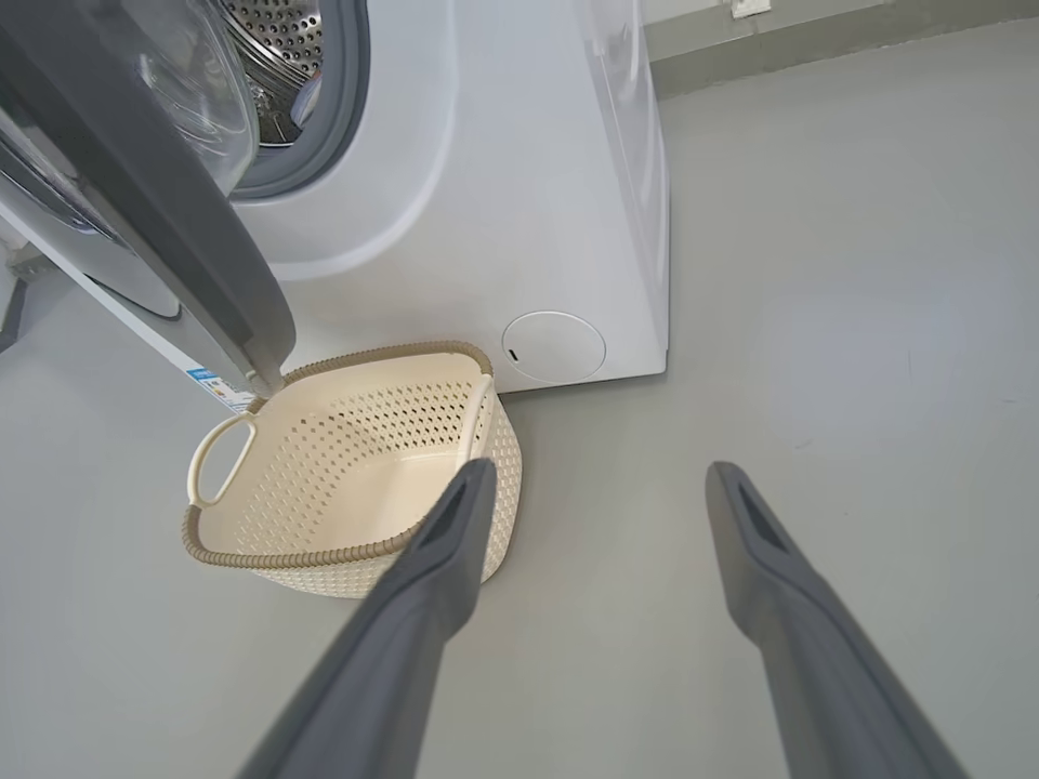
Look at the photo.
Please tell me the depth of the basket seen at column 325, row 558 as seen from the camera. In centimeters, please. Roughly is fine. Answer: Looks like 36 centimeters.
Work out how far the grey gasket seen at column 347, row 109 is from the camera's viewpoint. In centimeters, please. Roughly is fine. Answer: That's 39 centimeters.
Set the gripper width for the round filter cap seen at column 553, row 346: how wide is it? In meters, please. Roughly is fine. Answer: Approximately 0.10 meters.
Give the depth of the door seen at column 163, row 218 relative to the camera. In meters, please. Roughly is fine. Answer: The camera is 0.18 meters from the door seen at column 163, row 218.
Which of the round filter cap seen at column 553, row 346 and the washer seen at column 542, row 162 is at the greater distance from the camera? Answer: My answer is the round filter cap.
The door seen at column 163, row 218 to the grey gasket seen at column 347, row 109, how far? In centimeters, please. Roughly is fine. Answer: I get 26 centimeters.
